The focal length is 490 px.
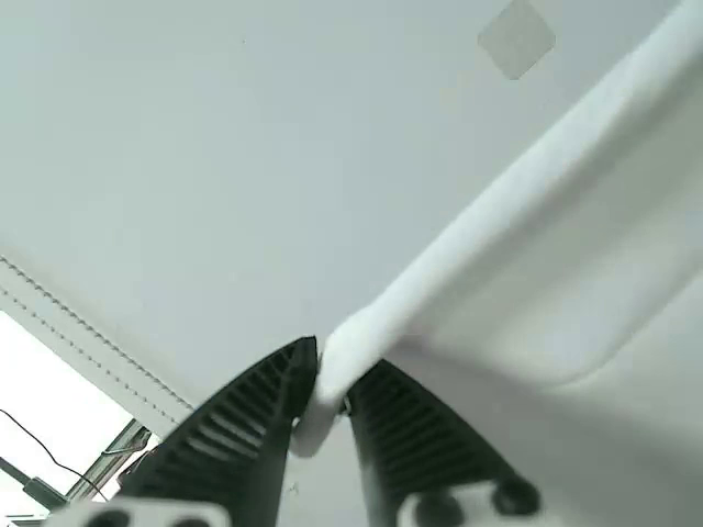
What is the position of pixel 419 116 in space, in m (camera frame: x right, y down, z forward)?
(0.057, -0.122, 0.408)

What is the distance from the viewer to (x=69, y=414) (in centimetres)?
103.7

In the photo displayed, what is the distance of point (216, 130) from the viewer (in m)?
0.447

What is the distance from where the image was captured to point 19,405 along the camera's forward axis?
3.398 ft

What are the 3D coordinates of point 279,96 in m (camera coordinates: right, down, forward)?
(-0.060, -0.145, 0.426)

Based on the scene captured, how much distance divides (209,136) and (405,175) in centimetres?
18.2

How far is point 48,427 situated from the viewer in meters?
1.039

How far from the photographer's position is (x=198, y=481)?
0.084 m

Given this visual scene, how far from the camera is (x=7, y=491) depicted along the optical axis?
0.898 m

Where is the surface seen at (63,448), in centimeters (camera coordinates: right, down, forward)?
(-60.2, 38.6, 104.4)

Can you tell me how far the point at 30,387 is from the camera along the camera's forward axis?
1.026 metres

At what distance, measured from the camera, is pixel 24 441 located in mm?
1036

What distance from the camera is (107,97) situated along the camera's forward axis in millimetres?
461
